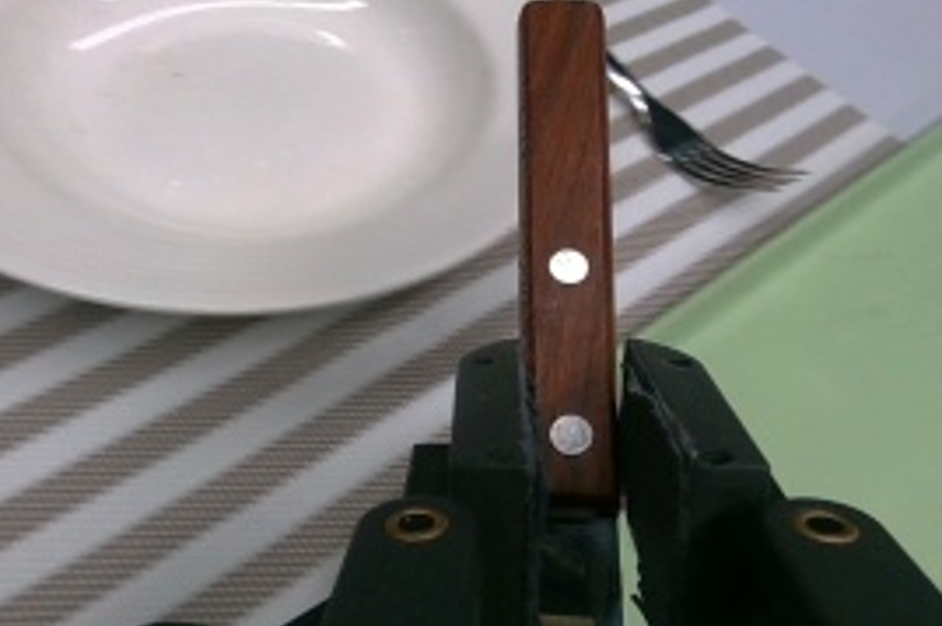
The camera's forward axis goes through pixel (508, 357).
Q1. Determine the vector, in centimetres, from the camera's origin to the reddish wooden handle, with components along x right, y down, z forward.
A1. (0.7, -0.7, 10.0)

